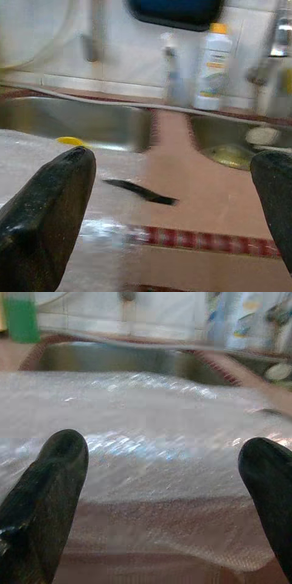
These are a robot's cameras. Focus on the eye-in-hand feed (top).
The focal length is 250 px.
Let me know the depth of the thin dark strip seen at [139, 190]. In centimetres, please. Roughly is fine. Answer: 30 centimetres.
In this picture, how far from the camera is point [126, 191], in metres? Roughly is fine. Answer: 0.29 metres.
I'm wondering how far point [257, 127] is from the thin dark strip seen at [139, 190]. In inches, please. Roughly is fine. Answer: 20 inches.
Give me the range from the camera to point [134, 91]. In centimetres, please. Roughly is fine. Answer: 75 centimetres.
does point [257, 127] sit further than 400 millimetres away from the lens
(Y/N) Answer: Y.
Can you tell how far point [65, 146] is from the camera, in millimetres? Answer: 359 millimetres.
